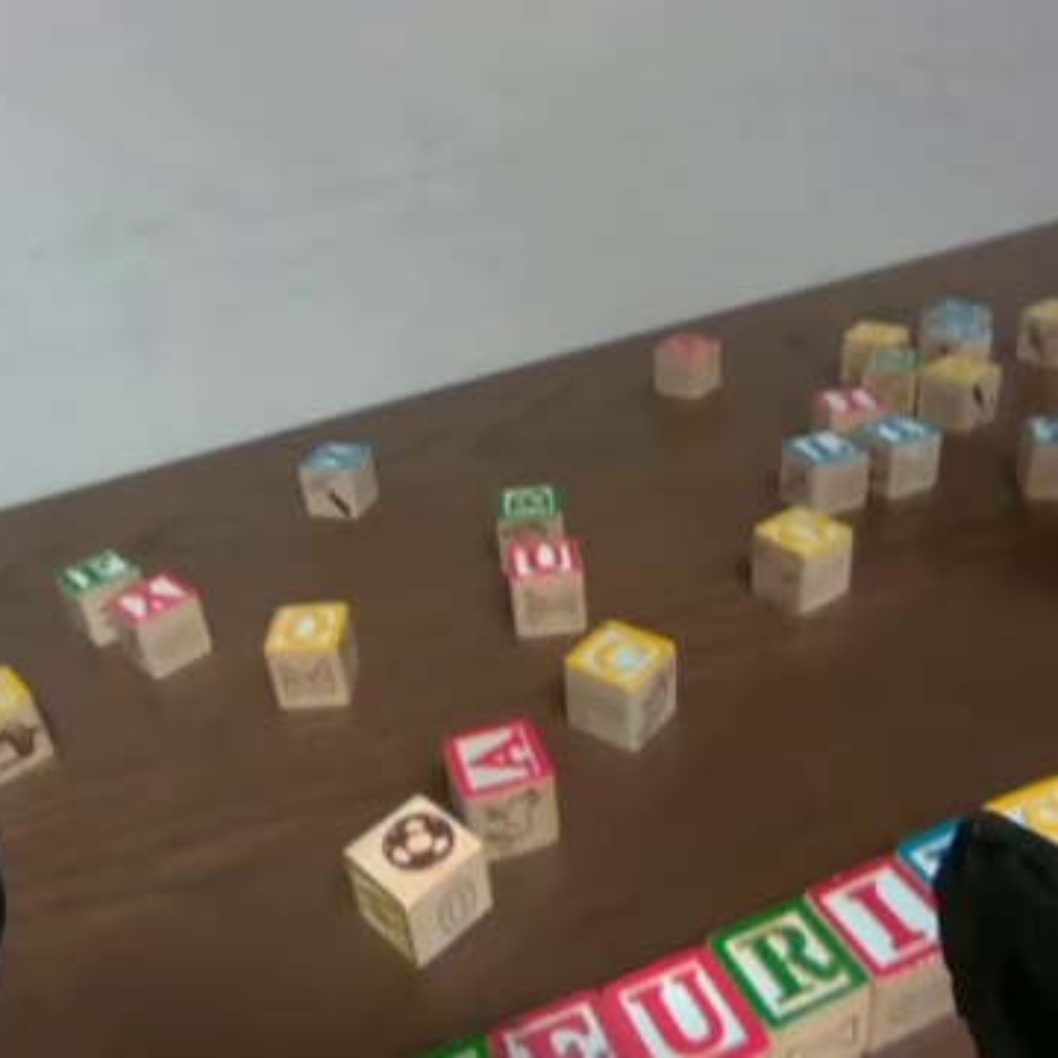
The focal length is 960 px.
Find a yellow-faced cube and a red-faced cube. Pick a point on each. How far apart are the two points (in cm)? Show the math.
Yellow-faced cube: at (312, 656), depth ≈ 37.1 cm
Red-faced cube: at (874, 900), depth ≈ 24.5 cm
Difference across the image ≈ 17.0 cm
Depth difference = 37.1 - 24.5 = 12.6 cm
Distance = sqrt(difference across the image^2 + depth difference^2) = sqrt(17.0^2 + 12.6^2) = 21.2 cm
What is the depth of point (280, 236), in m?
0.58
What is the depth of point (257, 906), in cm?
30.4
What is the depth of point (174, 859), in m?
0.33
